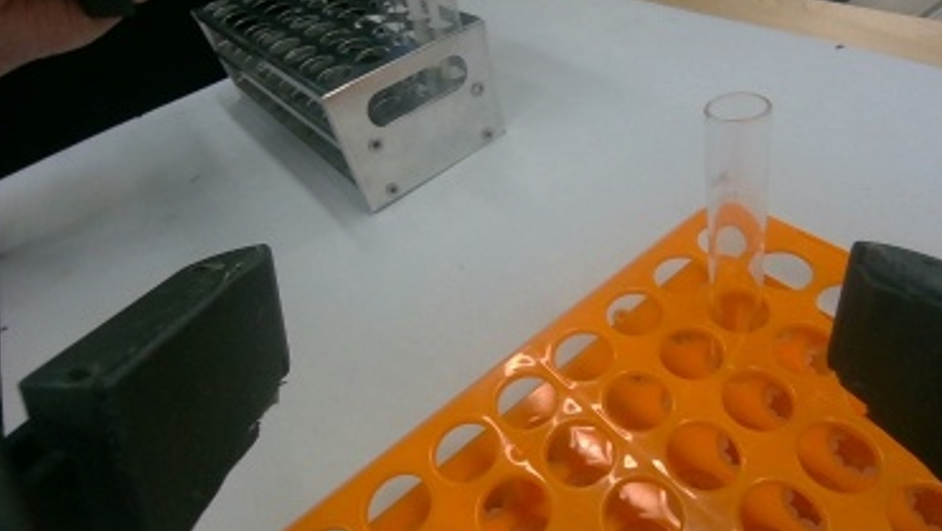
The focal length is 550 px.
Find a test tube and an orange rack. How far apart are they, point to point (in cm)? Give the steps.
Test tube: at (740, 110), depth ≈ 12.7 cm
Orange rack: at (661, 445), depth ≈ 14.4 cm
Gap across the image ≈ 8.4 cm
Depth gap = 14.4 − 12.7 = 1.7 cm
Total distance = √(gap across the image² + depth gap²) = √(8.4² + 1.7²) = 8.6 cm
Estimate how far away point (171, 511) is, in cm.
6.4
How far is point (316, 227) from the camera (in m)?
0.321
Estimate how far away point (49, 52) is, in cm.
30.2
